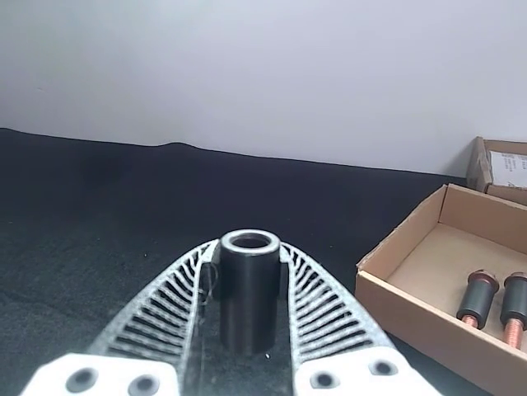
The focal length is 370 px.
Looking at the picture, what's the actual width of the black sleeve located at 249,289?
19 mm
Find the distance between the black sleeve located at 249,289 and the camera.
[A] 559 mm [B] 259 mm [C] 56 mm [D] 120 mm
D
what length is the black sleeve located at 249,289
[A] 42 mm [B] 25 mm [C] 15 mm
A
